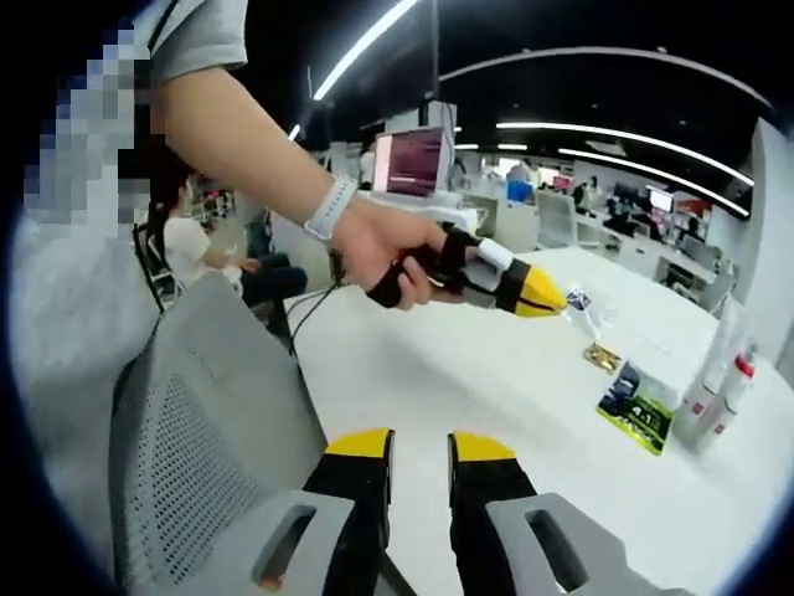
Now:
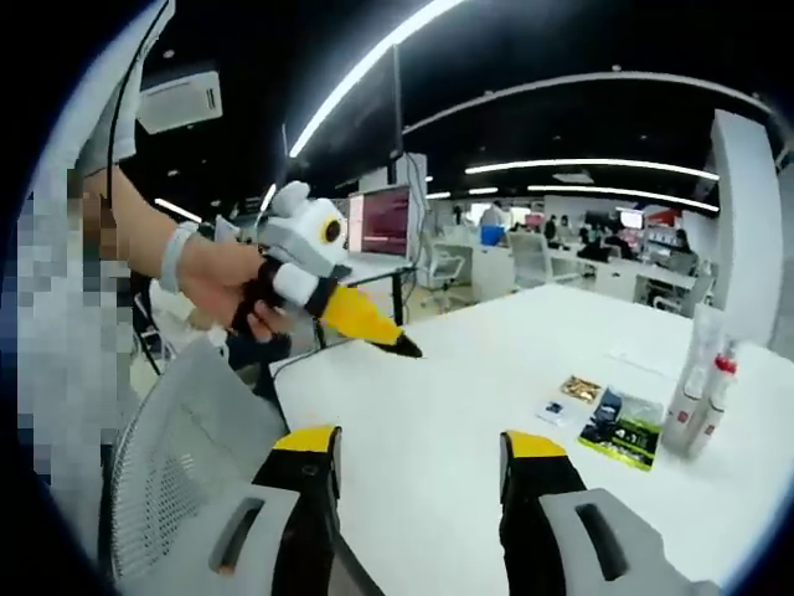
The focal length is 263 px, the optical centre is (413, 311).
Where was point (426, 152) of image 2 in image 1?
[456, 102]
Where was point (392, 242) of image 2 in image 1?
[420, 184]
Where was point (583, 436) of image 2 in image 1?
[601, 406]
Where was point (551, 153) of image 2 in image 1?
[587, 120]
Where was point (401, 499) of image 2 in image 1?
[415, 451]
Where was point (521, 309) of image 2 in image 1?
[546, 267]
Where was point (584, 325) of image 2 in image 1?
[608, 294]
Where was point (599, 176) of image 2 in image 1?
[633, 152]
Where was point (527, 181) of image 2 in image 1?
[559, 144]
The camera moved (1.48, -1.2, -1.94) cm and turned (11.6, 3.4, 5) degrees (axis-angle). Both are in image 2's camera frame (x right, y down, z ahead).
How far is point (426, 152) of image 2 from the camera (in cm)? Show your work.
Same point in image 1: (456, 102)
Lens distortion: too large to triangulate
Depth by eye: about 440.9 cm
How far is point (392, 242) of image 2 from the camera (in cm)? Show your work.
Same point in image 1: (420, 184)
Lens distortion: too large to triangulate
Depth by eye: about 76.5 cm
